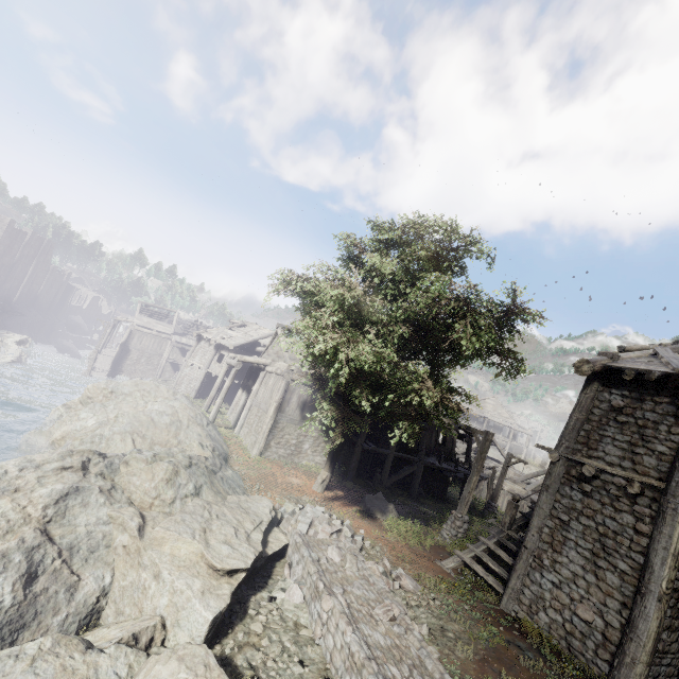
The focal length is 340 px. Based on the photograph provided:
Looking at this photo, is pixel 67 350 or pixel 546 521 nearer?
pixel 546 521

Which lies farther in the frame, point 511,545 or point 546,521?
point 511,545

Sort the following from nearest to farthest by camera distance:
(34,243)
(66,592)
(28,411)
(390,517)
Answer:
1. (66,592)
2. (390,517)
3. (28,411)
4. (34,243)

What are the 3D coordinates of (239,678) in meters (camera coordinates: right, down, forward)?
(-1.69, 5.72, 5.73)

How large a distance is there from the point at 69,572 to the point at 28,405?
20661 mm

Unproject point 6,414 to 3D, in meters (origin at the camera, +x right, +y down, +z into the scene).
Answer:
(-18.86, 4.24, 19.25)

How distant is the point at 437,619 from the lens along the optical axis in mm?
8633

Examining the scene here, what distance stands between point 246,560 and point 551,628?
7.94m

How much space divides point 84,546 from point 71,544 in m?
0.25

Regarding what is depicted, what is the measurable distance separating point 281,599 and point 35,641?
4609 millimetres

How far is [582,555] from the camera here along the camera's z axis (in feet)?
28.8

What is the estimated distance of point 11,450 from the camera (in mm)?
14992

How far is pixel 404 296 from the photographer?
14.5 metres

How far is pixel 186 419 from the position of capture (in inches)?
684

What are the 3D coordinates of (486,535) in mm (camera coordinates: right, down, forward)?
(7006, 9333, 16188)

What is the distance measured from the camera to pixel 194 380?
107 feet

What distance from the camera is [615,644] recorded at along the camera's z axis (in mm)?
7641

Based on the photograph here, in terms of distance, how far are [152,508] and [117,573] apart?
196 cm

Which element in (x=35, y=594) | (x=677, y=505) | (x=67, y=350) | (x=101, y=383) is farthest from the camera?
(x=67, y=350)

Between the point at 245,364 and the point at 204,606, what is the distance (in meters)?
28.4

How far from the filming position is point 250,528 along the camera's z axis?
30.7ft

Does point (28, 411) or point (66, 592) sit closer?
point (66, 592)

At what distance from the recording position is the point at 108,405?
17844mm
